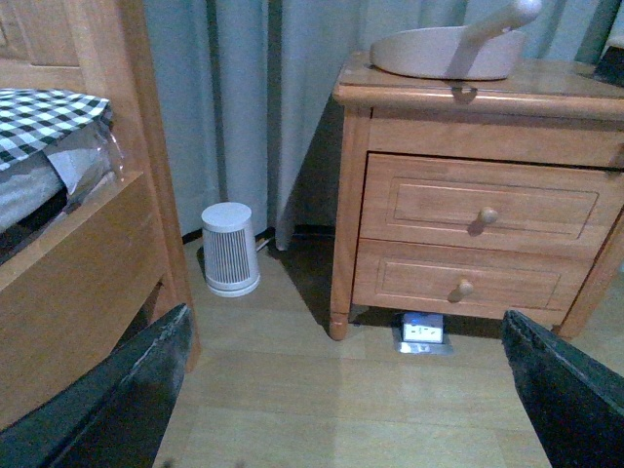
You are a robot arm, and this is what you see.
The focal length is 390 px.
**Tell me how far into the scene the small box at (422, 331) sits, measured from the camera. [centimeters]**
78.7

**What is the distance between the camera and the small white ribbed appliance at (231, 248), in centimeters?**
86.2

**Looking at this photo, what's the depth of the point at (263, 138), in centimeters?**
92.6

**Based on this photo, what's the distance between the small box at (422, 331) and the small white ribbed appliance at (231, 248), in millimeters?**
441

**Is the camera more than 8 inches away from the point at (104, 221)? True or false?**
True.

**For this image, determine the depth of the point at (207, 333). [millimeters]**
816

